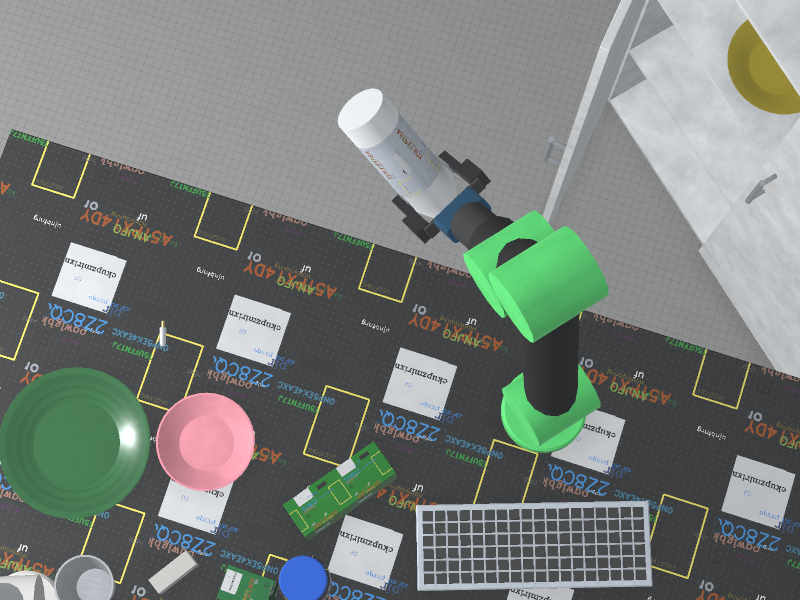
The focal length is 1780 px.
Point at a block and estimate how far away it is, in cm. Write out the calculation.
Location: (173, 572)
Edges: (154, 587), (192, 557)
Apparent size = √((192 - 154)² + (587 - 557)²) = 48 px
Actual size ≈ 7.3 cm
Depth = focal length × actual size / apparent size = 1780 × 7.3 / 48 = 270.7 cm
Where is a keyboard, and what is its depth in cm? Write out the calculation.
Location: (533, 545)
Edges: (417, 548), (650, 543)
Apparent size = √((650 - 417)² + (548 - 543)²) = 233 px
Actual size ≈ 35.7 cm
Depth = focal length × actual size / apparent size = 1780 × 35.7 / 233 = 272.7 cm
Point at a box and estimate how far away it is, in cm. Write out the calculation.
Location: (340, 491)
Edges: (295, 523), (386, 459)
Apparent size = √((386 - 295)² + (523 - 459)²) = 111 px
Actual size ≈ 16.6 cm
Depth = focal length × actual size / apparent size = 1780 × 16.6 / 111 = 266.2 cm
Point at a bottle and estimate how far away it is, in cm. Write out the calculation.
Location: (397, 152)
Edges: (351, 99), (445, 206)
Apparent size = √((445 - 351)² + (206 - 99)²) = 142 px
Actual size ≈ 20.8 cm
Depth = focal length × actual size / apparent size = 1780 × 20.8 / 142 = 260.7 cm
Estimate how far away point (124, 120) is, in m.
3.698
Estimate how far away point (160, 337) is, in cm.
278.3
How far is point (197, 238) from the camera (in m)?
2.823
